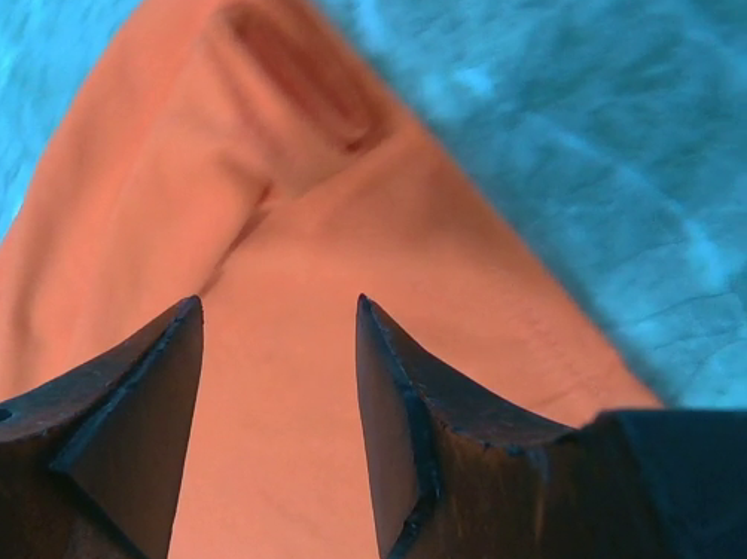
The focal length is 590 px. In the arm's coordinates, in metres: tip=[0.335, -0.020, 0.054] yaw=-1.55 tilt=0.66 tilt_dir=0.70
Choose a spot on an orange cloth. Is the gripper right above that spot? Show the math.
Orange cloth: pixel (231, 162)
Going straight down, the gripper lands at: (341, 256)
Error right in the image ≈ -0.027 m
Error up in the image ≈ 0.032 m
Image right, in the arm's axes = (cos(yaw), sin(yaw)) = (cos(-1.55), sin(-1.55)) = (0.021, -1.000)
Image up, in the arm's axes = (-sin(yaw), cos(yaw)) = (1.000, 0.021)
Move = error right × image right + error up × image up = -0.027 × (0.021, -1.000) + 0.032 × (1.000, 0.021) = (0.031, 0.028) m
Target = tip + move = (0.335, -0.020) + (0.031, 0.028) = (0.366, 0.008) m
Distance to move = √(0.031² + 0.028²) = 0.042 m
Lined up (within 0.02 m)? 0.042 ≥ 0.02, so no
